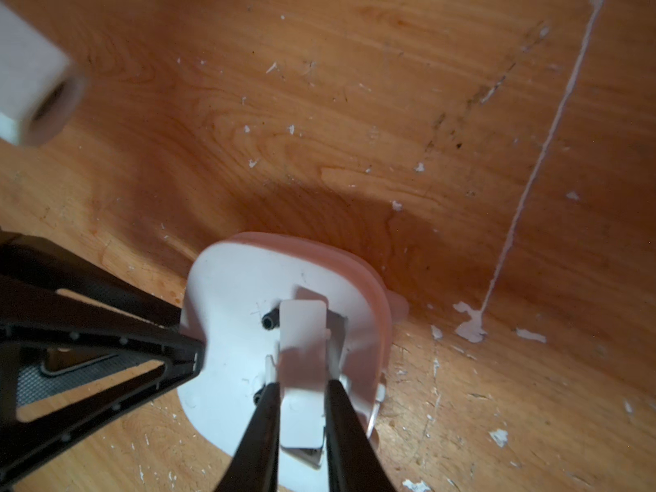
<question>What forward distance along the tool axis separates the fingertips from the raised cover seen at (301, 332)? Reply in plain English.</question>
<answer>The remaining forward travel before the fingers are even with the raised cover seen at (301, 332) is 1.1 cm.</answer>
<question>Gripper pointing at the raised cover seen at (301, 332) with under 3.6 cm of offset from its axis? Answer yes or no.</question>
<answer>yes</answer>
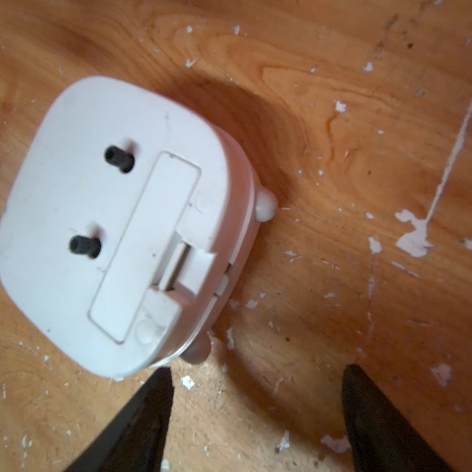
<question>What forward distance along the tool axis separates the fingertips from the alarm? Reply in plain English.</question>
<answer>The remaining forward travel before the fingers are even with the alarm is 1.7 cm.</answer>
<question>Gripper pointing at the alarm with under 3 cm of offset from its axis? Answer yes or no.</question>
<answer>no</answer>
